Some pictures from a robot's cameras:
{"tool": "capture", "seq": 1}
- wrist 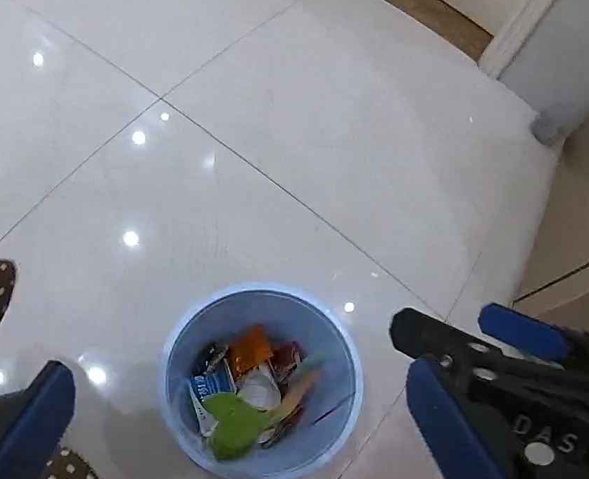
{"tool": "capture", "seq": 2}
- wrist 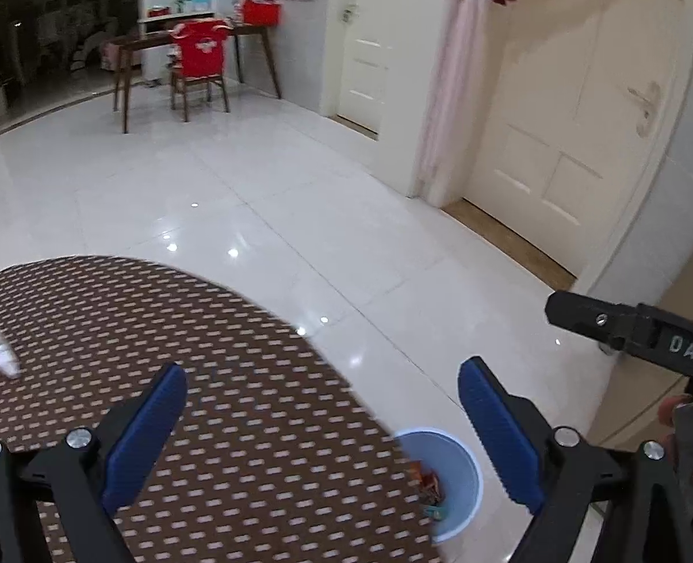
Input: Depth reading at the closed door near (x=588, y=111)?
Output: 113.6 cm
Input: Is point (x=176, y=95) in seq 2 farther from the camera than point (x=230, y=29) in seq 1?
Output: yes
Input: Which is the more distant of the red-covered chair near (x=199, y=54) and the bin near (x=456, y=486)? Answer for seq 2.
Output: the red-covered chair
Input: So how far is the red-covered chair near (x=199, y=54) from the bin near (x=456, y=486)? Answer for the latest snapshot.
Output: 279.1 cm
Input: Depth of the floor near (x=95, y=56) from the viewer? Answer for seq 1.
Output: 92.2 cm
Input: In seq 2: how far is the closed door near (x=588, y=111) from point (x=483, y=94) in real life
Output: 51.2 cm
